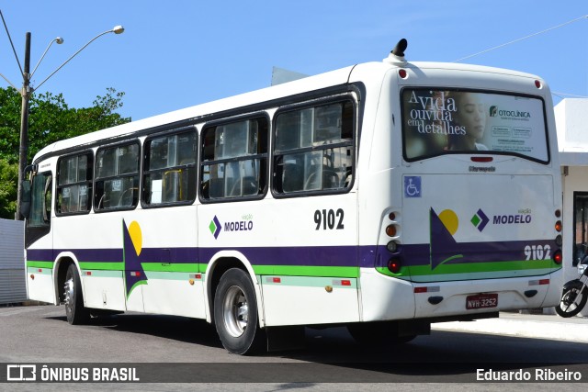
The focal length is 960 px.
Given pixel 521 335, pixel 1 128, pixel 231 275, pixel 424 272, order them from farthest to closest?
1. pixel 1 128
2. pixel 521 335
3. pixel 231 275
4. pixel 424 272

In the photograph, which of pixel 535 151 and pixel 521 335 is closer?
pixel 535 151

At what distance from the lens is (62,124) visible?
65312mm

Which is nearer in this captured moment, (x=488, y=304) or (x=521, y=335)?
(x=488, y=304)

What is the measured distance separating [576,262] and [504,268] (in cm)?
1054

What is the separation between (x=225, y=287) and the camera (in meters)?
11.9

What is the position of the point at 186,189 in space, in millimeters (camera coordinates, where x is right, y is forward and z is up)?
(-1463, 12961, 87)

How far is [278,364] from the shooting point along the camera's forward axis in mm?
10898

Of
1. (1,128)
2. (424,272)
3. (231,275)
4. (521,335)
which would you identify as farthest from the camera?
(1,128)

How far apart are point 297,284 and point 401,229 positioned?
62.1 inches

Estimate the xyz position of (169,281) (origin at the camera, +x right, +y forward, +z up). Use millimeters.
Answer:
(-1734, 13320, -1190)

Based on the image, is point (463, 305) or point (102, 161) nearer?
point (463, 305)

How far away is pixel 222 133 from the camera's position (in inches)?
482

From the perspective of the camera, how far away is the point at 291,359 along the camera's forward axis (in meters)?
11.4

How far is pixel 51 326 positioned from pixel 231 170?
599cm

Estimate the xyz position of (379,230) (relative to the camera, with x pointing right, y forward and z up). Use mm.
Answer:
(859, 9570, -349)

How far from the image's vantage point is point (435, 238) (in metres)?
9.83

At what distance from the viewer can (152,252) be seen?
13703 mm

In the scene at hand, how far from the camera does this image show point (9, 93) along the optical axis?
6550cm

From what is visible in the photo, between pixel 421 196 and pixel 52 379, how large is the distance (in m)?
4.19

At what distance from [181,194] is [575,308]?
278 inches

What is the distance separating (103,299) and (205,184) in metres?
3.92

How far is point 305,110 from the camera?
10656 millimetres
